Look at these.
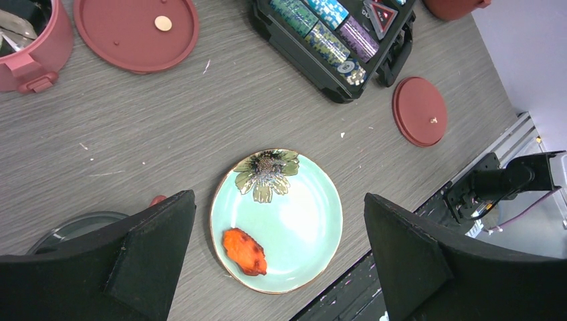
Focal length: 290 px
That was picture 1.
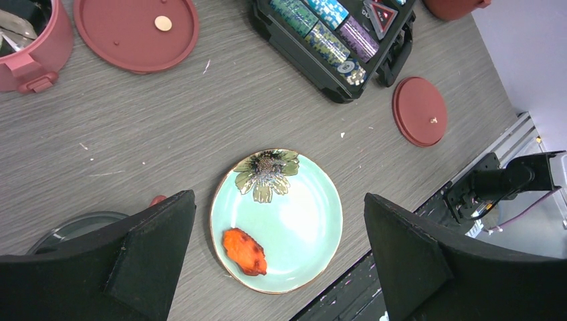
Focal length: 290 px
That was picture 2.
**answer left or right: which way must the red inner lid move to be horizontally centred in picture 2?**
Left.

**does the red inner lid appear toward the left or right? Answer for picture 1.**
Right.

